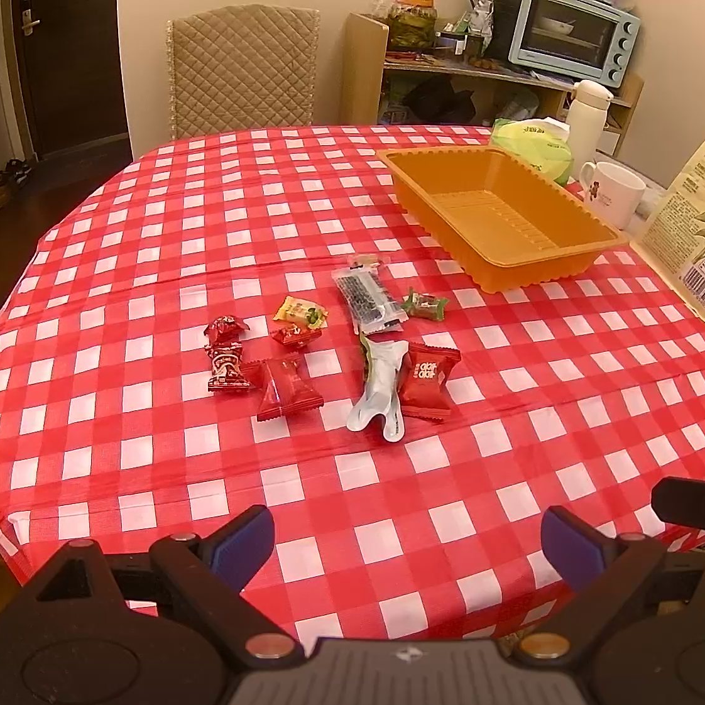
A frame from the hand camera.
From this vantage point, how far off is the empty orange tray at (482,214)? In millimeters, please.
roughly 606 mm
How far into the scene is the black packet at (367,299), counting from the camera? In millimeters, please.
roughly 429 mm
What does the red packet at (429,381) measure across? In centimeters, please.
roughly 3.9 cm
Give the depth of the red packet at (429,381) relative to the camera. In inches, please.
roughly 14.7 in
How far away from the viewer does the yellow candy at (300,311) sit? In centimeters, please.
roughly 42.1 cm
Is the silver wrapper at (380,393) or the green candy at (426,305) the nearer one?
the silver wrapper
